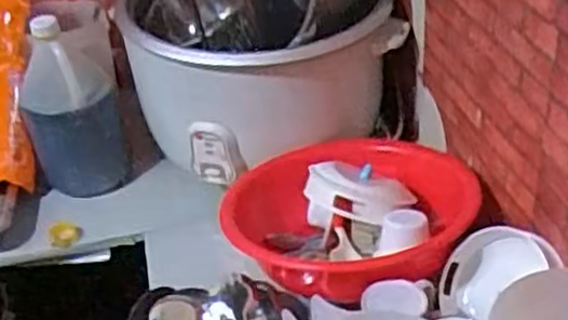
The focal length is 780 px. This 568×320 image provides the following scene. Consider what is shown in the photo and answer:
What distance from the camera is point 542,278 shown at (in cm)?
72.9

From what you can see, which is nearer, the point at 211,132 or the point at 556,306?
the point at 556,306

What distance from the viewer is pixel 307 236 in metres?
1.188

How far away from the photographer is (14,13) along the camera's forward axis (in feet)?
3.863

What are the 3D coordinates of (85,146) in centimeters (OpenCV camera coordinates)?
(-30.1, -1.9, 123.6)

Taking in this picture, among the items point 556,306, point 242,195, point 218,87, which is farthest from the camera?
point 242,195

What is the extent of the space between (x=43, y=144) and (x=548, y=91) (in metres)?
0.758

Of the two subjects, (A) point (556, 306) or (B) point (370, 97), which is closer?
(A) point (556, 306)

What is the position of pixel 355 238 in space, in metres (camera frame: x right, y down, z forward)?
(0.104, 0.113, 1.125)

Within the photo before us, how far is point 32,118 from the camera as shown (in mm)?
1216

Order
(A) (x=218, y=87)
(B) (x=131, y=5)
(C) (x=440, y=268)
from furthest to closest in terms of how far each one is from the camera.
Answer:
(B) (x=131, y=5) → (A) (x=218, y=87) → (C) (x=440, y=268)

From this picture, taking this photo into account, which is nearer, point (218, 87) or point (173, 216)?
point (218, 87)

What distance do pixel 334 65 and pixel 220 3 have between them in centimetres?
19.4

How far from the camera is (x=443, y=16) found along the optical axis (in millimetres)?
1129

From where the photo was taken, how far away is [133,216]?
4.332ft

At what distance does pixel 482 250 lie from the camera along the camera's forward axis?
0.996 metres

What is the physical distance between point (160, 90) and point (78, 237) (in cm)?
26.0

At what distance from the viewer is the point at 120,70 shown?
127.4cm

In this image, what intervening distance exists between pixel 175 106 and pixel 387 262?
421 mm

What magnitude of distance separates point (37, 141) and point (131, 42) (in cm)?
22.2

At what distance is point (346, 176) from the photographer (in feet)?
3.695

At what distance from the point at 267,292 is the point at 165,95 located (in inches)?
13.47

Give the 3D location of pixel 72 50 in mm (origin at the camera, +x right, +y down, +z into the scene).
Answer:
(-313, -162, 1218)
